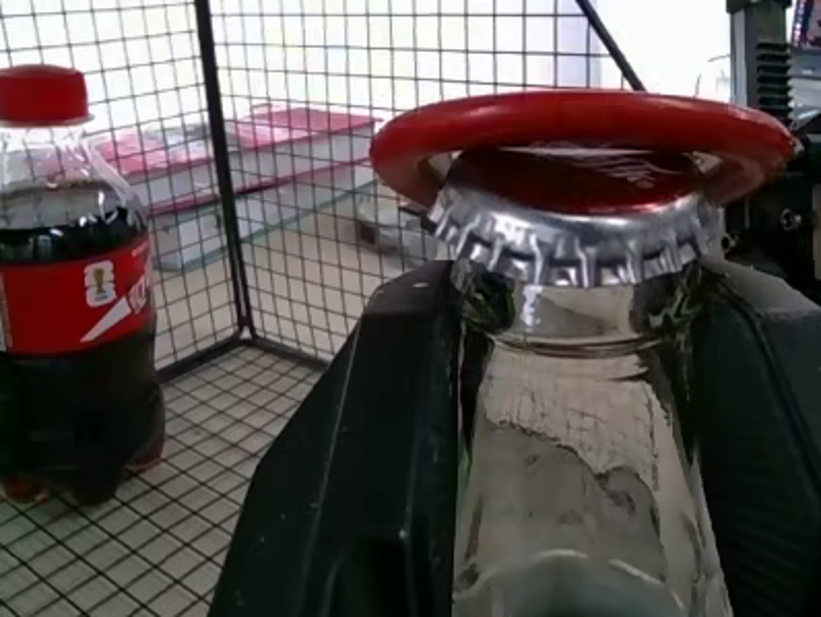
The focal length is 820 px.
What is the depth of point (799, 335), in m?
0.073
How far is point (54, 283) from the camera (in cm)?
28.0
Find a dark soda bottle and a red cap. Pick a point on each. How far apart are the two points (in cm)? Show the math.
Dark soda bottle: pixel (52, 238), depth ≈ 27.6 cm
Red cap: pixel (29, 93), depth ≈ 25.9 cm
Gap across the image ≈ 4.7 cm
Depth gap = 27.6 - 25.9 = 1.7 cm
Distance = √(gap across the image² + depth gap²) = √(4.7² + 1.7²) = 5.0 cm
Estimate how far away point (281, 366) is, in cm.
41.3
